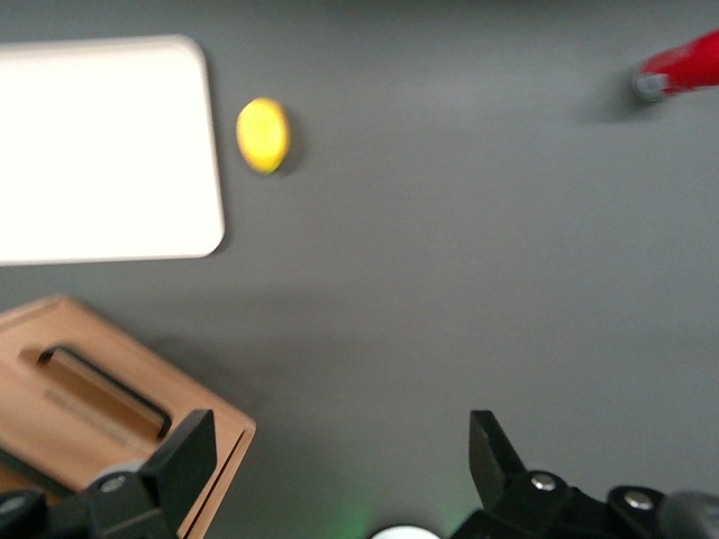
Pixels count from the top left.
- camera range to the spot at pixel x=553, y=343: 60.6 centimetres
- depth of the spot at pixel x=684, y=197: 55.3 centimetres
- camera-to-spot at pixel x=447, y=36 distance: 51.9 centimetres
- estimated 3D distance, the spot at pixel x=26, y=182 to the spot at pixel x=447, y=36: 58.1 centimetres
